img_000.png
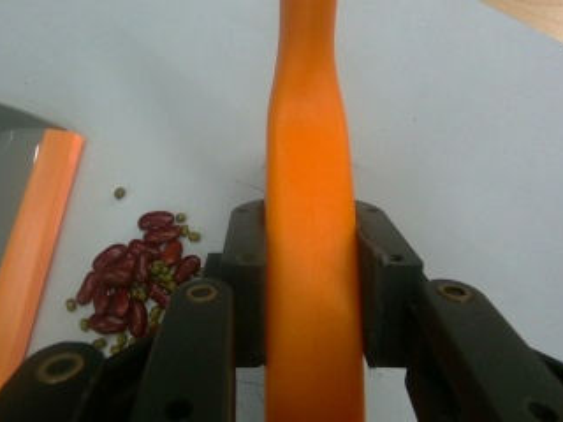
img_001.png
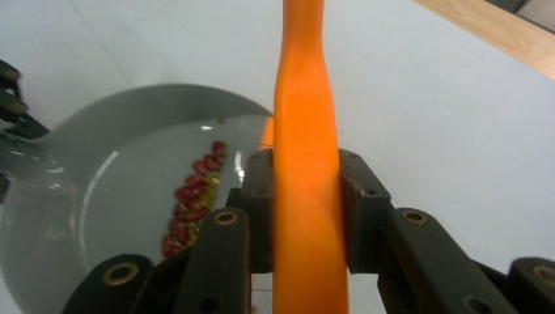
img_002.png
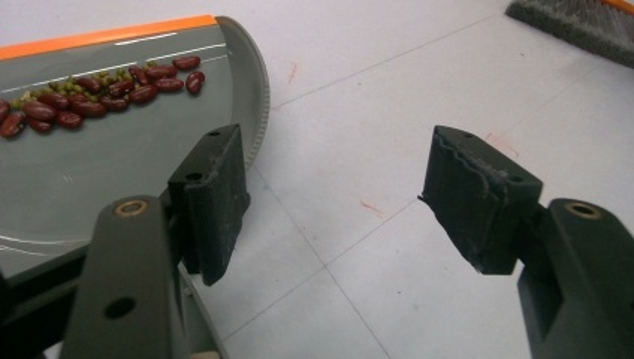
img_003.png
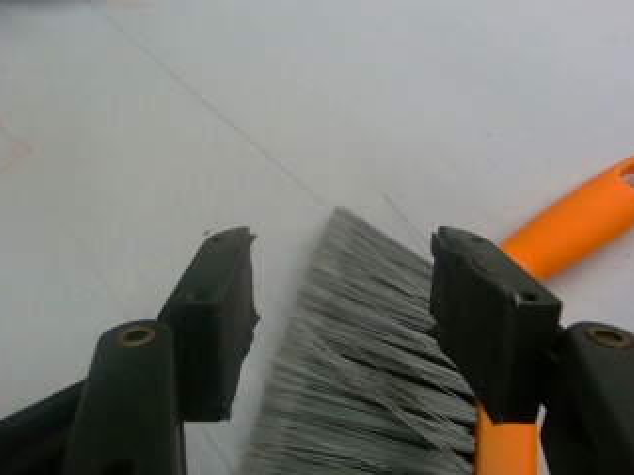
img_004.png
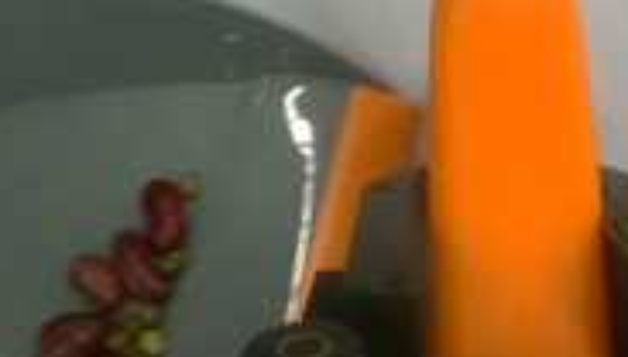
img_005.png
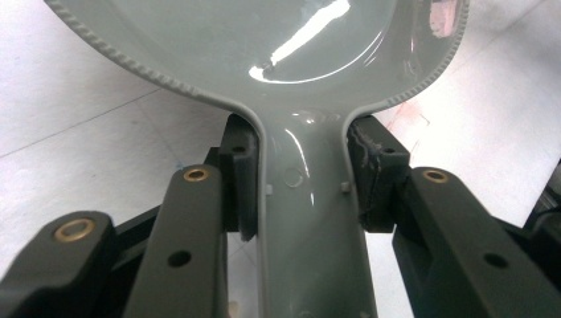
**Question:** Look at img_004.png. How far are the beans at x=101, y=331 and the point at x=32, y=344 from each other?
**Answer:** The straight-line distance between the beans at x=101, y=331 and the point at x=32, y=344 is 19 millimeters.

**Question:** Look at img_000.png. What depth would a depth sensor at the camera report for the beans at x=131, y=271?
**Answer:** The depth of the beans at x=131, y=271 is 159 millimeters.

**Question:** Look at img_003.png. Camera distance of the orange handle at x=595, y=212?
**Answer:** The estimated depth of the orange handle at x=595, y=212 from the camera is 175 millimeters.

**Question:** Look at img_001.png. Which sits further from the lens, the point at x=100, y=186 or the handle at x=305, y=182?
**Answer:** When the handle at x=305, y=182 and the point at x=100, y=186 are compared by camera distance, the farther is the point at x=100, y=186.

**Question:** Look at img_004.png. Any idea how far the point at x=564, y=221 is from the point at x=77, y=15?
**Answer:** The point at x=564, y=221 and the point at x=77, y=15 are 113 millimeters apart.

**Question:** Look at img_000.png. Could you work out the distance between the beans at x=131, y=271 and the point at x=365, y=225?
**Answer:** Between the beans at x=131, y=271 and the point at x=365, y=225, the distance is 109 millimeters.

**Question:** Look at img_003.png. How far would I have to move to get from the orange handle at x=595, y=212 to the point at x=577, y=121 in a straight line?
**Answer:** The direct distance between the orange handle at x=595, y=212 and the point at x=577, y=121 works out to 72 millimeters.

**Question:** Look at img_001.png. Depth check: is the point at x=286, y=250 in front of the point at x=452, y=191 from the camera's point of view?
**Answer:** yep

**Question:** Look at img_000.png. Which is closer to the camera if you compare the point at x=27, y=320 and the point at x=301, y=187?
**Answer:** In the comparison between the point at x=27, y=320 and the point at x=301, y=187, the closer to the camera is the point at x=301, y=187.

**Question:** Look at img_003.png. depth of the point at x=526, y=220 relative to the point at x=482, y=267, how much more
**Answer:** The camera's distance to the point at x=526, y=220 is greater than its distance to the point at x=482, y=267 by 106 millimeters.

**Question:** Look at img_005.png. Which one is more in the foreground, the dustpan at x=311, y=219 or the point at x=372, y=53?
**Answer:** Of the two, the dustpan at x=311, y=219 and the point at x=372, y=53, the one nearest the camera is the dustpan at x=311, y=219.

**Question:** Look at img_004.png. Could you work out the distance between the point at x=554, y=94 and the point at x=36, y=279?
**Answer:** Measured in 3D, the distance from the point at x=554, y=94 to the point at x=36, y=279 is 120 millimeters.

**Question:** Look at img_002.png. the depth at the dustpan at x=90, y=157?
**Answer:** The dustpan at x=90, y=157 sits 155 millimeters from the camera.

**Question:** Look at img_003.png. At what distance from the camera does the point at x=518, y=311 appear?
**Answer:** The scene depth at the point at x=518, y=311 is 70 millimeters.

